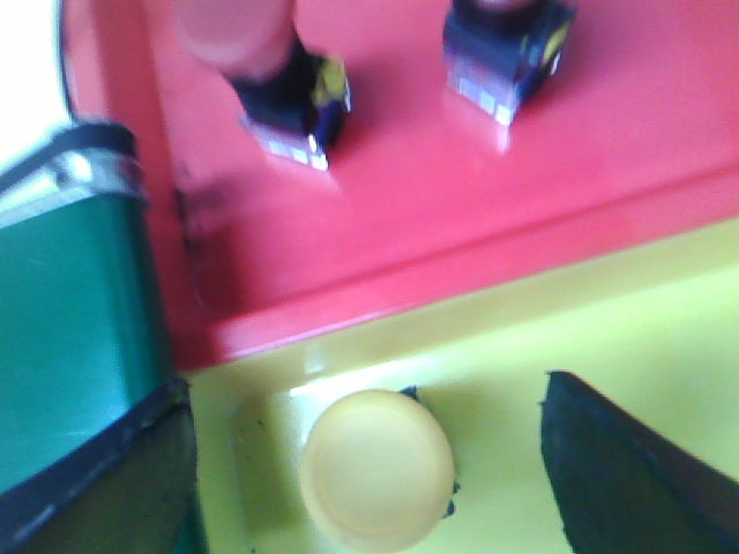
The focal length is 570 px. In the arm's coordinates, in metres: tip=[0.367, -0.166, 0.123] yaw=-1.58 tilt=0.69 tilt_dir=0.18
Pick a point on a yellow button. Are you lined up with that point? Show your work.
Yellow button: at (375, 461)
Going straight down, the gripper lands at: (396, 424)
Offset right in the image ≈ -0.006 m
Offset up in the image ≈ -0.008 m
Image right, in the arm's axes = (cos(yaw), sin(yaw)) = (cos(-1.58), sin(-1.58)) = (-0.009, -1.000)
Image up, in the arm's axes = (-sin(yaw), cos(yaw)) = (1.000, -0.009)
Move = offset right × image right + offset up × image up = -0.006 × (-0.009, -1.000) + (-0.008) × (1.000, -0.009) = (-0.008, 0.006) m
New position = tip + move = (0.367, -0.166) + (-0.008, 0.006) = (0.359, -0.160) m
Distance to move = √((-0.008)² + 0.006²) = 0.010 m
Lined up (within 0.02 m)? 0.010 < 0.02, so yes
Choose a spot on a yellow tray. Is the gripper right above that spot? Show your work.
Yellow tray: at (640, 320)
Going straight down, the gripper lands at: (396, 424)
Offset right in the image ≈ 0.081 m
Offset up in the image ≈ 0.039 m
Image right, in the arm's axes = (cos(yaw), sin(yaw)) = (cos(-1.58), sin(-1.58)) = (-0.009, -1.000)
Image up, in the arm's axes = (-sin(yaw), cos(yaw)) = (1.000, -0.009)
Move = offset right × image right + offset up × image up = 0.081 × (-0.009, -1.000) + 0.039 × (1.000, -0.009) = (0.038, -0.081) m
New position = tip + move = (0.367, -0.166) + (0.038, -0.081) = (0.405, -0.247) m
Distance to move = √(0.038² + (-0.081)²) = 0.089 m
Lined up (within 0.02 m)? 0.089 ≥ 0.02, so no
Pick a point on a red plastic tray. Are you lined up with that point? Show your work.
Red plastic tray: at (278, 253)
Going straight down, the gripper lands at: (396, 424)
Offset right in the image ≈ -0.056 m
Offset up in the image ≈ 0.072 m
Image right, in the arm's axes = (cos(yaw), sin(yaw)) = (cos(-1.58), sin(-1.58)) = (-0.009, -1.000)
Image up, in the arm's axes = (-sin(yaw), cos(yaw)) = (1.000, -0.009)
Move = offset right × image right + offset up × image up = -0.056 × (-0.009, -1.000) + 0.072 × (1.000, -0.009) = (0.073, 0.055) m
New position = tip + move = (0.367, -0.166) + (0.073, 0.055) = (0.440, -0.111) m
Distance to move = √(0.073² + 0.055²) = 0.091 m
Lined up (within 0.02 m)? 0.091 ≥ 0.02, so no
